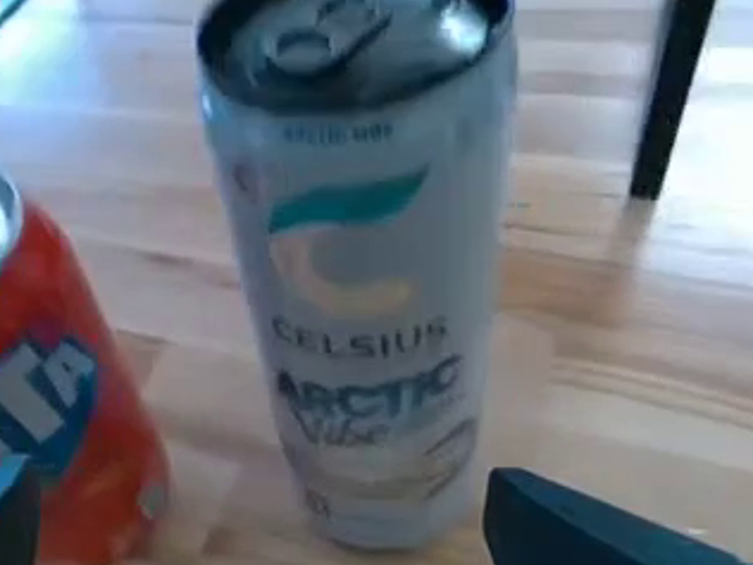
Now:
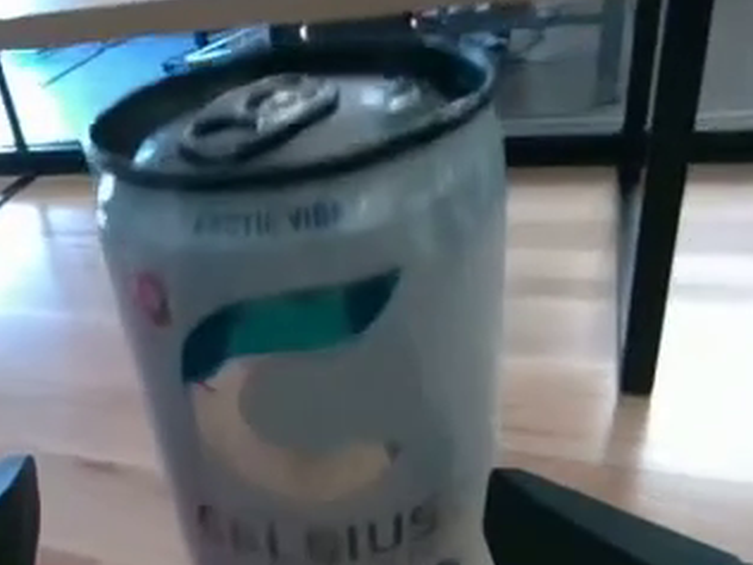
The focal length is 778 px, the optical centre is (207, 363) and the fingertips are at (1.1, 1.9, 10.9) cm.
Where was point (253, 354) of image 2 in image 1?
[320, 221]
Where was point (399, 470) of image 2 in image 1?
[419, 299]
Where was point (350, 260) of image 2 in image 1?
[394, 162]
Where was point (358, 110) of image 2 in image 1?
[406, 24]
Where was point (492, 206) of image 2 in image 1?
[501, 110]
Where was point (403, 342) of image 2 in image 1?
[429, 216]
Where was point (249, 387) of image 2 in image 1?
[316, 244]
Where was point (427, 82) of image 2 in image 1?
out of view
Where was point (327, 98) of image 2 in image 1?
[383, 18]
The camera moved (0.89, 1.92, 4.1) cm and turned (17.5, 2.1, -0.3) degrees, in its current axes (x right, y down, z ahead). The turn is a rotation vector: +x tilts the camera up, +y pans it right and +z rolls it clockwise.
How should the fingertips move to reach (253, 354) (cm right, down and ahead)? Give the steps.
Match in image 1: (320, 221)
Lens distortion: small
With the camera's turn undone = (320, 221) rotated by (-17.5, -2.1, 0.3) degrees = (290, 461)
Disparity in y = 461 − 354 = 107 px
Pixels from centre = 461 − 363 = 98 px
Depth = (focal length × move down − pixels from centre × move ahead) / disparity = (778 × 1.92 − 98 × 4.1) / 107 = (1493.76 − 401.8) / 107 = 1091.96 / 107 = 10.2 cm
Right of the camera = (x − centre x) × depth / focal length = (253 − 207) × 10.2 / 778 = 0.6 cm
Down from the camera = (y − centre y) × depth / focal length = (354 − 363) × 10.2 / 778 = -0.1 cm
From the fingertips = (right, down, depth) − fingertips = (0.6, -0.1, 10.2) − (1.1, 1.9, 10.9) = (-0.5, -2.0, -0.7) cm
Between the fingers? no
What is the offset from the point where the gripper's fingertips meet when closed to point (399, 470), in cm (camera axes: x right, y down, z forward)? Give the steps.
Match in image 1: (419, 299)
Lens distortion: small
With the camera's turn undone = (419, 299) rotated by (-17.5, -2.1, 0.3) degrees = (392, 540)
Disparity in y = 540 − 470 = 70 px
Pixels from centre = 540 − 363 = 177 px
Depth = (focal length × move down − pixels from centre × move ahead) / disparity = (778 × 1.92 − 177 × 4.1) / 70 = (1493.76 − 725.7) / 70 = 768.06 / 70 = 11.0 cm
Right of the camera = (x − centre x) × depth / focal length = (399 − 207) × 11.0 / 778 = 2.7 cm
Down from the camera = (y − centre y) × depth / focal length = (470 − 363) × 11.0 / 778 = 1.5 cm
From the fingertips = (right, down, depth) − fingertips = (2.7, 1.5, 11.0) − (1.1, 1.9, 10.9) = (1.6, -0.4, 0.1) cm
Between the fingers? yes
